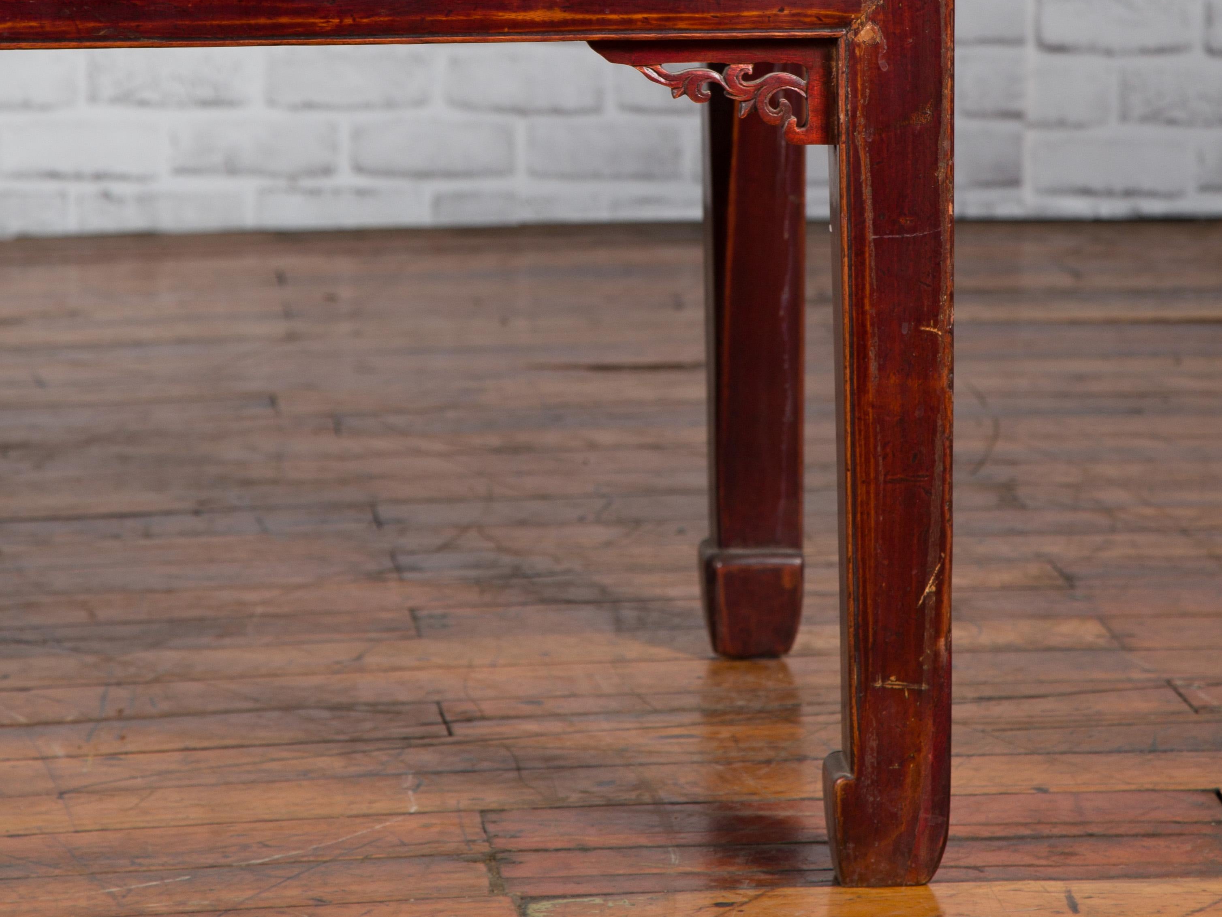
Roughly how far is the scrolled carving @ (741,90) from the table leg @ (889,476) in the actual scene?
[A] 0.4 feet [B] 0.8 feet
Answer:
B
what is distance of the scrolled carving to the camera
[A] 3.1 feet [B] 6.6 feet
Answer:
B
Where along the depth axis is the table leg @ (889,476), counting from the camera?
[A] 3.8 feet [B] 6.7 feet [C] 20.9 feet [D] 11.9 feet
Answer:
B
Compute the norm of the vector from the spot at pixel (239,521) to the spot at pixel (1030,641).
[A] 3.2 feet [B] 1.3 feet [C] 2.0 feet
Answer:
C
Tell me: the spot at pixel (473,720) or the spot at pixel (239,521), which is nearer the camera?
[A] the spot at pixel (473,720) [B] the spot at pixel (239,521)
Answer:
A
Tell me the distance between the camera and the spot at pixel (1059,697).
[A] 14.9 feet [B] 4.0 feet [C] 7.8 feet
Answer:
C
